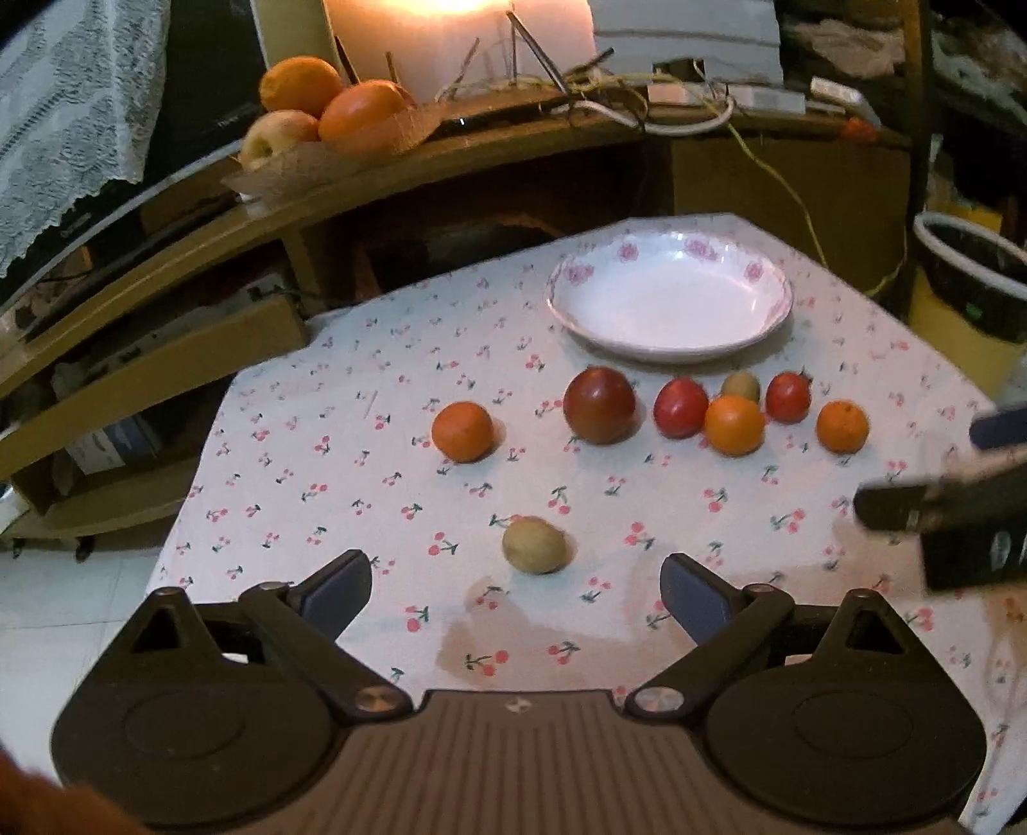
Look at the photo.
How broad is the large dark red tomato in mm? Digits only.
41
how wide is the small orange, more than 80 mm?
no
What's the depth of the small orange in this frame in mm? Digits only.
265
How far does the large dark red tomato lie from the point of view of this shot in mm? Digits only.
250
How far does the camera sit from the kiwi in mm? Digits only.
249
